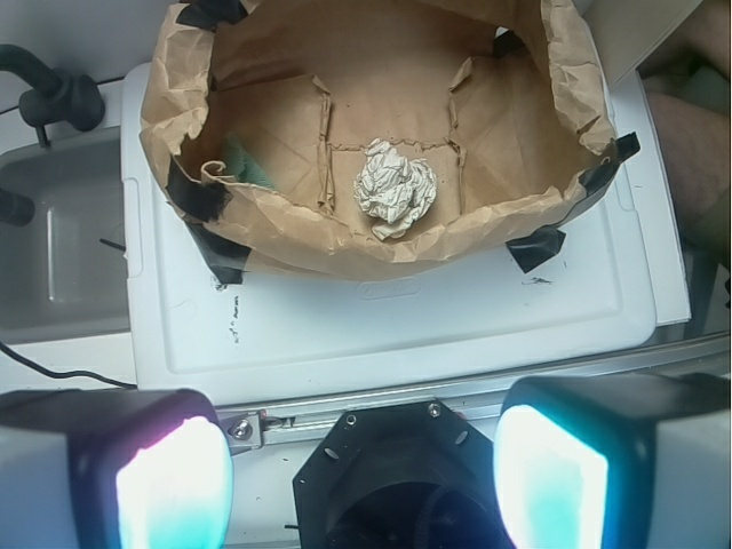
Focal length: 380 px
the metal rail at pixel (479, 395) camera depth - 28.8 centimetres
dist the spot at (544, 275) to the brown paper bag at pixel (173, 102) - 28.4 centimetres
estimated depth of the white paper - 26.7 centimetres
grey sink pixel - (56, 241)
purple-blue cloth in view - no
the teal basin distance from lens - not in view
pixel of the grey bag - grey bag not found
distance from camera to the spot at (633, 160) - 29.9 centimetres
